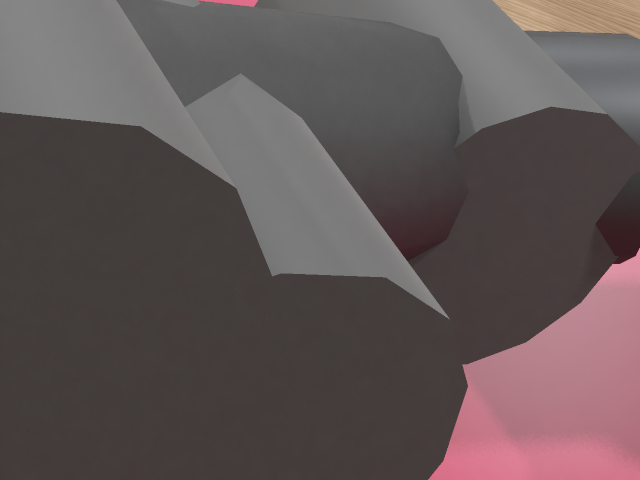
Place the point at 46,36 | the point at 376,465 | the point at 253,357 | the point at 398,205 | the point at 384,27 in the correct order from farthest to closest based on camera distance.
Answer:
the point at 384,27 → the point at 398,205 → the point at 376,465 → the point at 253,357 → the point at 46,36

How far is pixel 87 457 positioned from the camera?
255mm

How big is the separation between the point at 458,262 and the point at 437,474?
4.84 inches

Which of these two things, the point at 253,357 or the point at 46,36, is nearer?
the point at 46,36

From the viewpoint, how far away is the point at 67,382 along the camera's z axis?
24.0 cm

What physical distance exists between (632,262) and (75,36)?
1.375 ft

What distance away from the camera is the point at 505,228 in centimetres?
43.1

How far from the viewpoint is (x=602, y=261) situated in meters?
0.463

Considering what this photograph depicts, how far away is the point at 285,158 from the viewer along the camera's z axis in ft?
0.926

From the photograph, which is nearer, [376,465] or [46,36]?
[46,36]

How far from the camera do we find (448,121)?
397 millimetres

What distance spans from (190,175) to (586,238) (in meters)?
0.253

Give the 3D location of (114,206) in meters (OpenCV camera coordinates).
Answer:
(-0.033, -0.005, 0.220)

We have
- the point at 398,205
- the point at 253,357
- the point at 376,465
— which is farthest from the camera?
the point at 398,205

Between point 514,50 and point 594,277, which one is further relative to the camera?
point 594,277

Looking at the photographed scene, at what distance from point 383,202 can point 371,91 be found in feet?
0.095

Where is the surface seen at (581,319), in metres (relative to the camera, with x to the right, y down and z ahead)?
(0.110, 0.033, 0.582)

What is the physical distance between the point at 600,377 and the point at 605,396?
0.010 metres

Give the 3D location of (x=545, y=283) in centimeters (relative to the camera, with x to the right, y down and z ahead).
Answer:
(7.4, 1.4, 45.7)

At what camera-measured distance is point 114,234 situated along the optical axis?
224 millimetres

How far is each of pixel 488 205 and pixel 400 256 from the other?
14.0cm

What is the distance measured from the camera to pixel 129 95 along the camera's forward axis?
8.72 inches

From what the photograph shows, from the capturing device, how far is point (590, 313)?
1.917 feet
